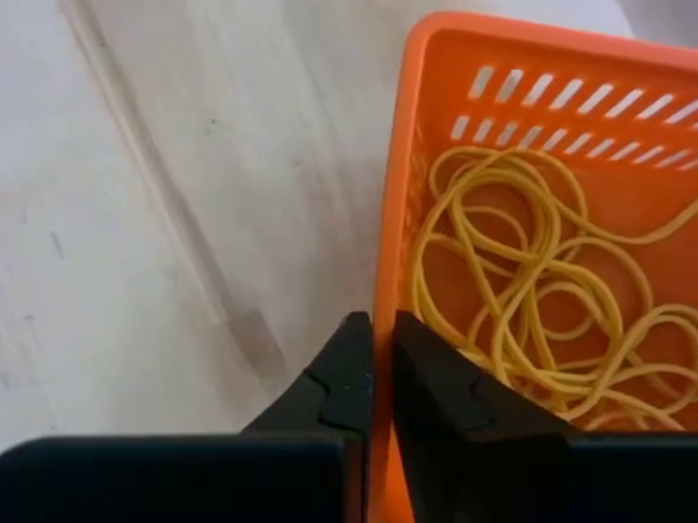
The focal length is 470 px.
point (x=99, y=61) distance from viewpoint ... 15.5cm
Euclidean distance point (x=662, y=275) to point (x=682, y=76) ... 7.1cm
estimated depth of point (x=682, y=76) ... 10.8cm
